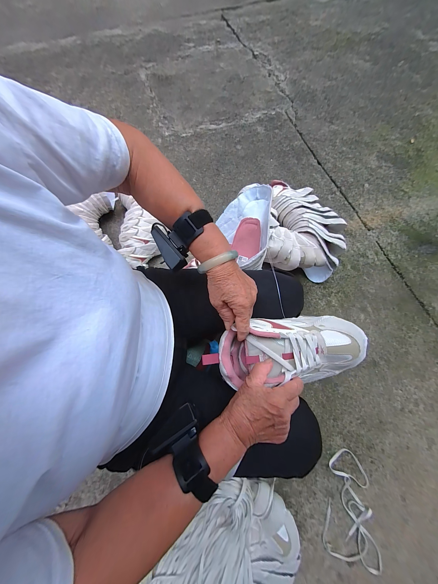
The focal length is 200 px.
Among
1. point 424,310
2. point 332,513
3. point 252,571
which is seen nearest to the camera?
point 252,571

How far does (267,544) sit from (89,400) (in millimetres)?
670

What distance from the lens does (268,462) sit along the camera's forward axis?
30.7cm

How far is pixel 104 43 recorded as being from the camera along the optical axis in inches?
65.71

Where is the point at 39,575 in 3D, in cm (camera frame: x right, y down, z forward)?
(-13.9, 22.0, 15.2)

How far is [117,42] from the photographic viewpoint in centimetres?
164.6

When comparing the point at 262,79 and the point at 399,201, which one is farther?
the point at 262,79

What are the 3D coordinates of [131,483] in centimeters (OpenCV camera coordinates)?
(-10.3, 22.3, 22.9)

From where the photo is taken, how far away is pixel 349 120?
4.113ft

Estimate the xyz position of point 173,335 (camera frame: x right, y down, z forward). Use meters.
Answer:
(-0.076, 0.073, 0.328)

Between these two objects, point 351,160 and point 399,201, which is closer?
point 399,201

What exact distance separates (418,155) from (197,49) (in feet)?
6.131

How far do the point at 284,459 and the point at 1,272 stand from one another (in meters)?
0.415

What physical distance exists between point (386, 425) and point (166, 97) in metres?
2.202

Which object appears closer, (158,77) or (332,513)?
(332,513)

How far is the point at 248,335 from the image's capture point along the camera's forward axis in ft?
1.038

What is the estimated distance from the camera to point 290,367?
0.303 m

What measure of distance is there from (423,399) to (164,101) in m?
2.169

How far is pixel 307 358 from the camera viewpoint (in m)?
0.307

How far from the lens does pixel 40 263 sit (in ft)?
0.541

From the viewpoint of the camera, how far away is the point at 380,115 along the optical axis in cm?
125.4

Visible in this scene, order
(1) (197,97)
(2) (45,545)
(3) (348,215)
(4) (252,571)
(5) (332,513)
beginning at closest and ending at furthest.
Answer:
(2) (45,545)
(4) (252,571)
(5) (332,513)
(3) (348,215)
(1) (197,97)

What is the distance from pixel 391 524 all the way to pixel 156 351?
92.2cm
